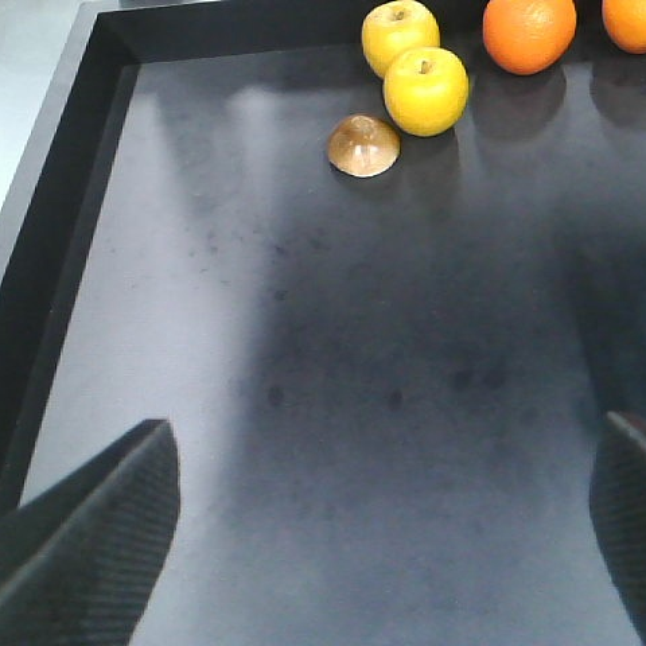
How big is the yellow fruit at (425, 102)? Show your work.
Physical size ≈ 8.0 cm
Edge pixels: (425, 47), (425, 136)
Apparent size = 136 − 47 = 89 px
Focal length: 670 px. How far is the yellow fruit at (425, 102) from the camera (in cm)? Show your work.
Depth = focal length × physical size / apparent size = 670 × 8.0 / 89 = 60.2 cm
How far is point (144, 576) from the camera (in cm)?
10.8
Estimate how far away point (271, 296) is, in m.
0.56
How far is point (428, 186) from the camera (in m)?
0.62
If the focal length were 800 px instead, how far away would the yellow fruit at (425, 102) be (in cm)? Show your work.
Depth = focal length × physical size / apparent size = 800 × 8.0 / 89 = 71.9 cm
